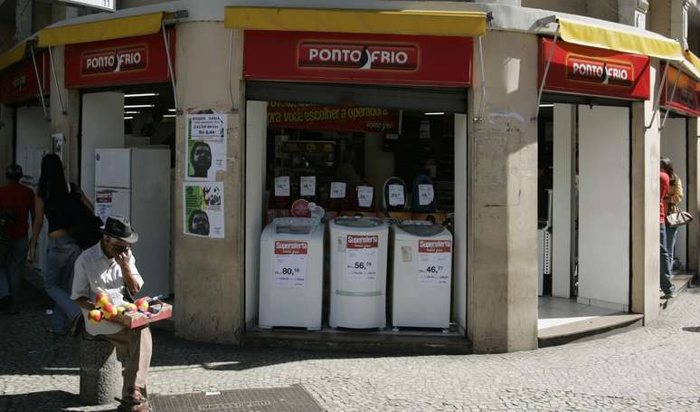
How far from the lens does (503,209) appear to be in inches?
308

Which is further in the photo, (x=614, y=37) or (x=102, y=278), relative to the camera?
(x=614, y=37)

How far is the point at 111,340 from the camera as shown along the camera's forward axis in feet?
18.5

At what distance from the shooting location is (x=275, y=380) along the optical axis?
6621 mm

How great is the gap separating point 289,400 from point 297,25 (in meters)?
3.74

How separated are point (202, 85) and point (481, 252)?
3.52 metres

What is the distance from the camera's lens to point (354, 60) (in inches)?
302

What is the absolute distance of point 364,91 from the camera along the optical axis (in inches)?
313

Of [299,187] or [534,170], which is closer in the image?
[534,170]

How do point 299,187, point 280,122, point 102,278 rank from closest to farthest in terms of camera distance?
point 102,278
point 299,187
point 280,122

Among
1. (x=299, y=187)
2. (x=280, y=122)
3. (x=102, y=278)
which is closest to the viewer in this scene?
(x=102, y=278)

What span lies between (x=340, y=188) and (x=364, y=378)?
329cm

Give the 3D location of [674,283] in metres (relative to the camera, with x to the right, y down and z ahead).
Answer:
(5.18, 1.24, 11.59)

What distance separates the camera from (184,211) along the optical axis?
316 inches

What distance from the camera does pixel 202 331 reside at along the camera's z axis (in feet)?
26.0

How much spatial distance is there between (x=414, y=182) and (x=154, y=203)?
11.1 ft

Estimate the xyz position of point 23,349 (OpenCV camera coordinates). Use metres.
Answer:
(-3.37, 1.49, 7.52)

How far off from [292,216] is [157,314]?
3577mm

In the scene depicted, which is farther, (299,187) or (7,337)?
(299,187)

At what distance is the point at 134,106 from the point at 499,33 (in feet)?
30.4

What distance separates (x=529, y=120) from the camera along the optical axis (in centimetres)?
795

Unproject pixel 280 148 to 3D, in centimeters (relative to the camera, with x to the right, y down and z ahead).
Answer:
(-123, -101, 1289)

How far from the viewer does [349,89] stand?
795 centimetres
